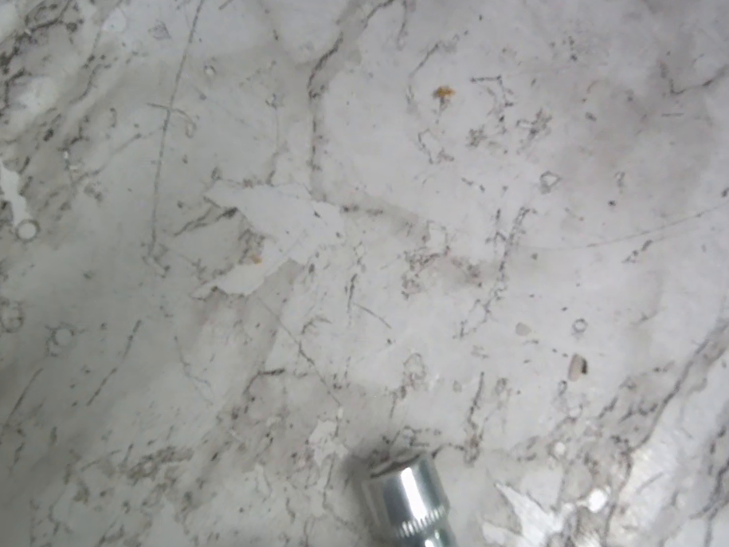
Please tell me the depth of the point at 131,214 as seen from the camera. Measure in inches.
4.9
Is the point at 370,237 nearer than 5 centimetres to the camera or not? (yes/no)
No
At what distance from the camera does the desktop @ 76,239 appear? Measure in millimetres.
122
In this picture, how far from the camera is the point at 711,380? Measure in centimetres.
12.3
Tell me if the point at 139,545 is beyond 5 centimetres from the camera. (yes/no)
Yes
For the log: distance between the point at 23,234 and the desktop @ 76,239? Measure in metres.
0.012
